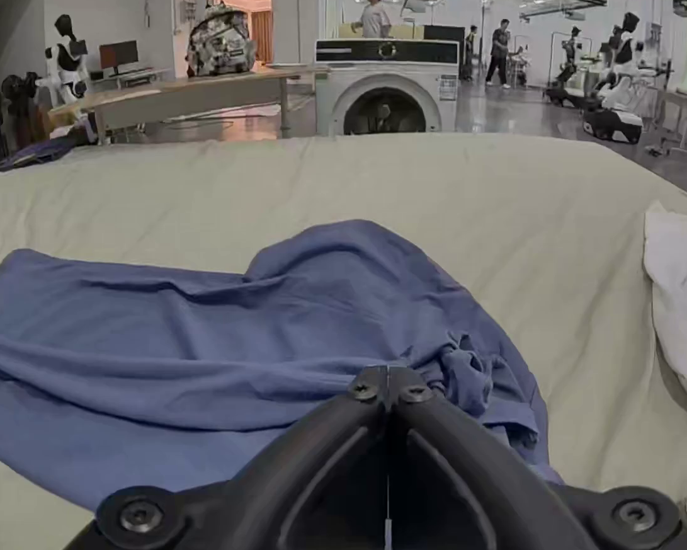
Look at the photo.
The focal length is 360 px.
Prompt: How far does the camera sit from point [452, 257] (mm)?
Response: 406

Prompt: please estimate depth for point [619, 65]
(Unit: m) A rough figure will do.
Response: 2.67

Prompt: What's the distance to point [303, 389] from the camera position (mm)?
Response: 265

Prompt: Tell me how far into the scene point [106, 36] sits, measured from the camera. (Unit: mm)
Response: 3951

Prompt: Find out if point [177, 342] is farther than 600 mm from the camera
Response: No.

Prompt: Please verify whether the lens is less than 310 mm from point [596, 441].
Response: Yes.

